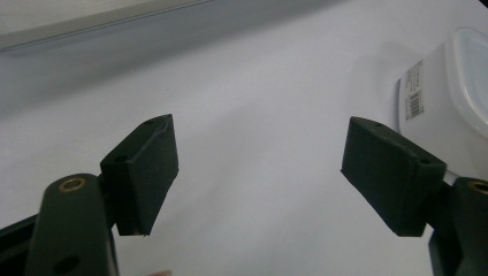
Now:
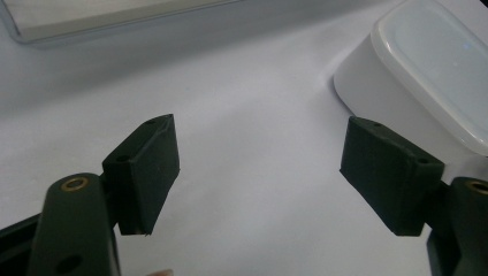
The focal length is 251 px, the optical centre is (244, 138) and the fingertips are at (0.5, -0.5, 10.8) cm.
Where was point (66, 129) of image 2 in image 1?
[56, 132]
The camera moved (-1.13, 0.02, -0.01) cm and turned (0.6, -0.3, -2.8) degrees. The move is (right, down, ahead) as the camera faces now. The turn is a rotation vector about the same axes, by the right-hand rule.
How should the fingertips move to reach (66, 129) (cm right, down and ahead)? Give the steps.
In image 1: (56, 132)
Lens distortion: small
Corrected for the turn = (56, 132) rotated by (-0.6, 0.3, 2.8) degrees = (59, 126)
Parallax in x = 59 - 66 = -7 px, too small to triangulate
Depth ~ 14.4 cm
Right of the camera = (x - centre x) * depth / focal length = (66 - 244) * 14.4 / 251 = -10.2 cm
Down from the camera = (y - centre y) * depth / focal length = (129 - 138) * 14.4 / 251 = -0.5 cm
Offset = (right, down, depth) - fingertips = (-10.2, -0.5, 14.4) - (0.5, -0.5, 10.8) = (-10.7, 0.0, 3.6) cm
Between the fingers? no
